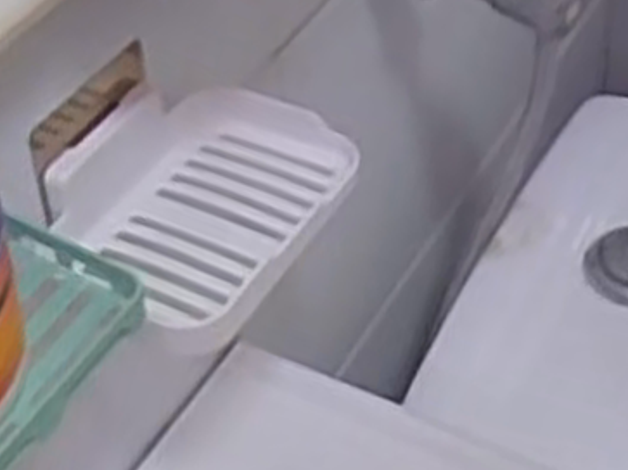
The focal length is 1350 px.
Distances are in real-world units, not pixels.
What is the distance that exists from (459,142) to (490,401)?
251 mm

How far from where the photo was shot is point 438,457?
0.722 meters

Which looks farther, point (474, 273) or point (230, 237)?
point (474, 273)

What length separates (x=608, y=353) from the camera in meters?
0.839

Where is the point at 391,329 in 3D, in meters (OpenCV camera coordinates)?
(0.061, 0.074, 1.064)

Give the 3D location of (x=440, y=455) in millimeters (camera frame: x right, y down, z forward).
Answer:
(68, 118, 723)

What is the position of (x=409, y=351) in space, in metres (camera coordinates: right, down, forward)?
(0.076, 0.093, 1.071)

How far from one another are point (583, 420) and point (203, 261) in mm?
324

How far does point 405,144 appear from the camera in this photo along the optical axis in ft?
3.191

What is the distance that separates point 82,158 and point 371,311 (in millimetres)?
517

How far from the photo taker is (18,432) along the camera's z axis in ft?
1.477

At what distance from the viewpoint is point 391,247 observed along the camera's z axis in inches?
40.95

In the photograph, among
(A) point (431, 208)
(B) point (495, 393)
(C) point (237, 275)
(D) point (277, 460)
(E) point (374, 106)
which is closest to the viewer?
(C) point (237, 275)

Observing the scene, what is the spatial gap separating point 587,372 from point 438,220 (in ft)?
0.811

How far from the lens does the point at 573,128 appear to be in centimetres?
101.9

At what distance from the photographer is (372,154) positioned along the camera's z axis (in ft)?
3.181

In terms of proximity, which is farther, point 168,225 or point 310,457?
point 310,457

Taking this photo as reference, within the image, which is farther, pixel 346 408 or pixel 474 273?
pixel 474 273

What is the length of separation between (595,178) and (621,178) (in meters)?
0.020

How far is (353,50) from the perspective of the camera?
0.882 m

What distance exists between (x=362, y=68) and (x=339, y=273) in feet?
0.646

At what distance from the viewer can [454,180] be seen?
3.358 feet

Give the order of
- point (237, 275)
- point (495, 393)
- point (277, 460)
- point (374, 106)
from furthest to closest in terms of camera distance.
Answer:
point (374, 106), point (495, 393), point (277, 460), point (237, 275)
